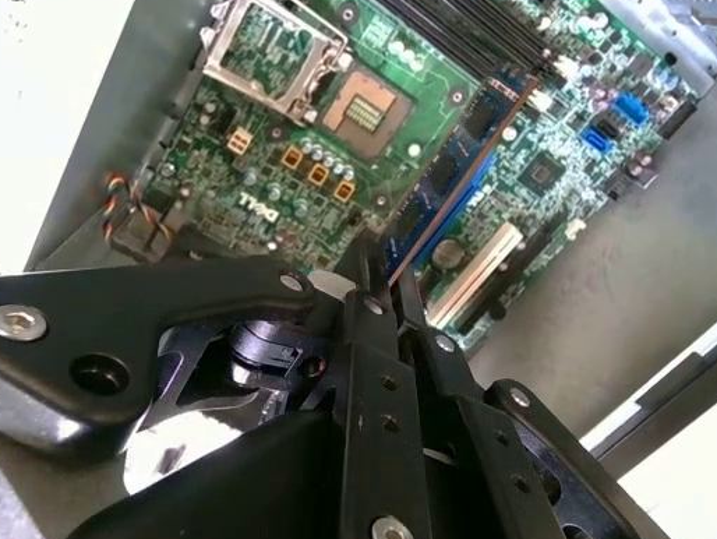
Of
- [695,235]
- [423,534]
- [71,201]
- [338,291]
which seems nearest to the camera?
[423,534]

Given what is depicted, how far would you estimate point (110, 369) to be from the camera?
0.074m

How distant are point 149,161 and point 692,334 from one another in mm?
310

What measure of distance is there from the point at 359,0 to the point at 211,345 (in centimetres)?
24.7

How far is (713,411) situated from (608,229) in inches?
5.60

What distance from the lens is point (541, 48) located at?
0.992ft

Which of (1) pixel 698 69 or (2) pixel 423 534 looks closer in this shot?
(2) pixel 423 534

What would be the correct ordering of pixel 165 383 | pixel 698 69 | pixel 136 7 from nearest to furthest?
1. pixel 165 383
2. pixel 136 7
3. pixel 698 69

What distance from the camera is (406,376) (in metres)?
0.097

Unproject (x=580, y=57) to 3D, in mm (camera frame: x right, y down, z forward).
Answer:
(124, -117, 309)

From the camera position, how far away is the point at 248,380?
107mm

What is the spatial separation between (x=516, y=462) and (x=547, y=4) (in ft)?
0.928

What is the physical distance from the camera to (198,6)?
24.9cm

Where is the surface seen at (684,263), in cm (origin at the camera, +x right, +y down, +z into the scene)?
(16.4, -0.3, 27.6)

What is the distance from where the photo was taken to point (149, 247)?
301 millimetres

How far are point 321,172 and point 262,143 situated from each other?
0.126 ft

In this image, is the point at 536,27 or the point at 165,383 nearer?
the point at 165,383

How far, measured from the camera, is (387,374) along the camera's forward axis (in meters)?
0.095

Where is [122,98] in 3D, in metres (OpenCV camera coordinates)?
(-0.090, -0.065, 0.212)

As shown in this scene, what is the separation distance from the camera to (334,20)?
29.9 centimetres

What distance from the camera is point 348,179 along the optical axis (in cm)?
33.4

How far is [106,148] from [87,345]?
183 mm

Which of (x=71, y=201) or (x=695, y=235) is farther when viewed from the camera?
(x=695, y=235)
